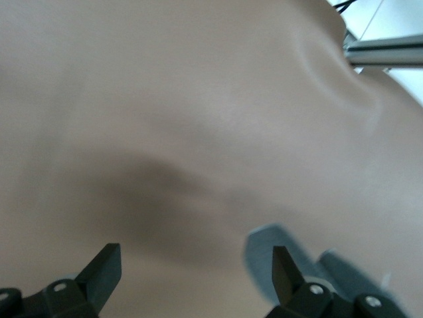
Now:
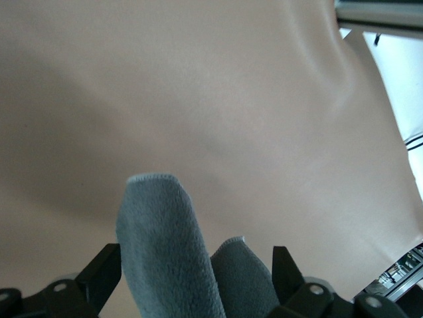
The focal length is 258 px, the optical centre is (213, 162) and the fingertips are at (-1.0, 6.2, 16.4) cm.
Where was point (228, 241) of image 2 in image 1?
[322, 254]
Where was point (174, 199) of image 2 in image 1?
[284, 238]
